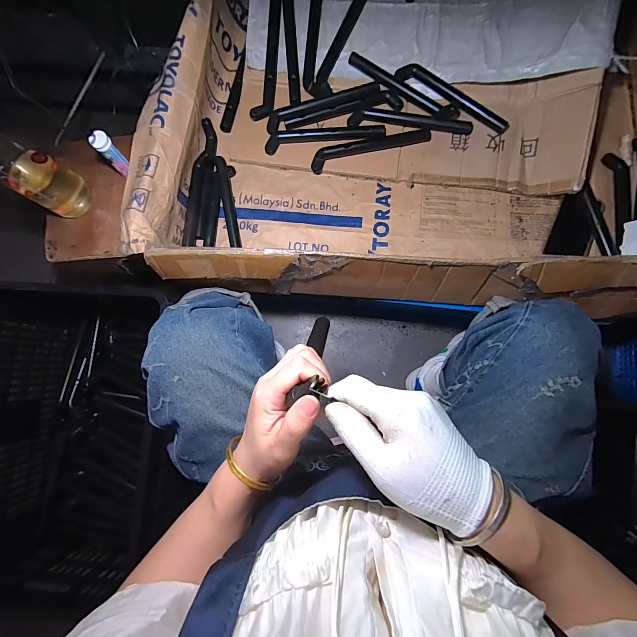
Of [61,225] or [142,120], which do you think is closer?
[142,120]

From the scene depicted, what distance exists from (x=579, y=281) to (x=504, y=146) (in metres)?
0.310

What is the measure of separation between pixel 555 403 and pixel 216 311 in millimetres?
439

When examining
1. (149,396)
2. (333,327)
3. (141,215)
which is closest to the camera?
(149,396)

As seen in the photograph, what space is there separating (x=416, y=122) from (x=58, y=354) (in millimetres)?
949

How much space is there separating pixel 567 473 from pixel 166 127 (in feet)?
2.599

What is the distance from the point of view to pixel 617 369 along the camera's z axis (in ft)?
2.627

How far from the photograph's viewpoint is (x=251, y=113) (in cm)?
67.8

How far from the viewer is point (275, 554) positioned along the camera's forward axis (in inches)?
9.08

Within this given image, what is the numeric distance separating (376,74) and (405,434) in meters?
0.728

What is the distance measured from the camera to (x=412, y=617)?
0.200 metres

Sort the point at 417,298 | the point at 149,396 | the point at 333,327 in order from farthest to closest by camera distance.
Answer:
the point at 333,327 → the point at 417,298 → the point at 149,396

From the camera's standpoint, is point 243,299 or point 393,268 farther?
point 243,299

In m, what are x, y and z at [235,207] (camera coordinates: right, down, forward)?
(-0.173, -0.230, 0.683)

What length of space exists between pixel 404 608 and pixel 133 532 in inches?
19.98

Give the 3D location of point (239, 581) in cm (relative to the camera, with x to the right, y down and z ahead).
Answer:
(-5.4, 17.9, 22.3)

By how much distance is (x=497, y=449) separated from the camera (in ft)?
1.365

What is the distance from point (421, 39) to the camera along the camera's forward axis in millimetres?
657

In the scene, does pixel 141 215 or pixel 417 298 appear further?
pixel 417 298

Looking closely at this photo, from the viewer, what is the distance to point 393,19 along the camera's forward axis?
0.657 m

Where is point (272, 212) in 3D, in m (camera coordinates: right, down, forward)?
(-0.095, -0.219, 0.679)

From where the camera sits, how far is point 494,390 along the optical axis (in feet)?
1.393

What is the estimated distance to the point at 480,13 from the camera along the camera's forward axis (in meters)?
0.622
